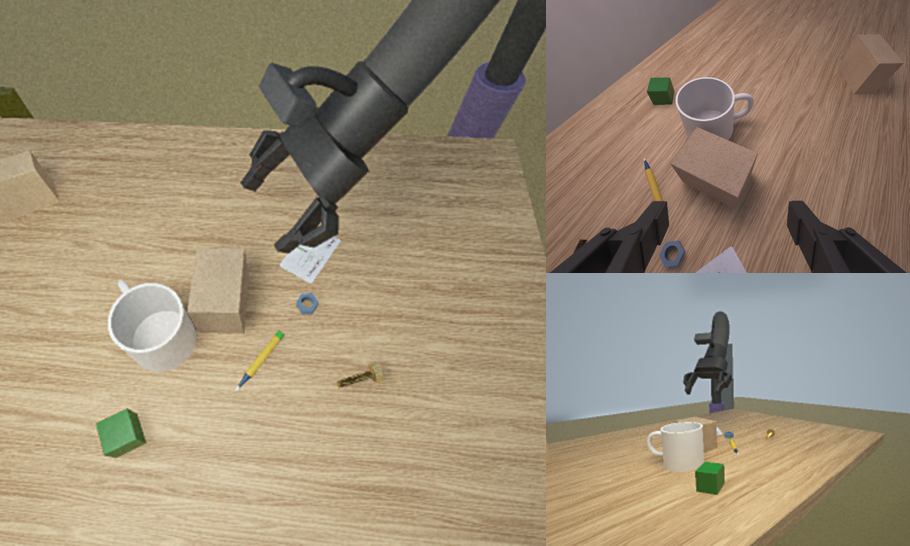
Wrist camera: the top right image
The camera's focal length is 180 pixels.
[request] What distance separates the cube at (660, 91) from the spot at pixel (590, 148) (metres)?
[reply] roughly 0.154 m
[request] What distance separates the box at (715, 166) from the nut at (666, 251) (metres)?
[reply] roughly 0.122 m
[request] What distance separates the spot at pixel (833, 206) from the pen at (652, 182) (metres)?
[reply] roughly 0.267 m
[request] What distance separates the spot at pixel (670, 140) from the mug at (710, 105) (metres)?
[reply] roughly 0.096 m
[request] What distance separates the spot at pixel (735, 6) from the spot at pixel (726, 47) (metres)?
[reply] roughly 0.219 m
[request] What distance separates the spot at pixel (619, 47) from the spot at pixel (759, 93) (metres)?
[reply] roughly 0.499 m
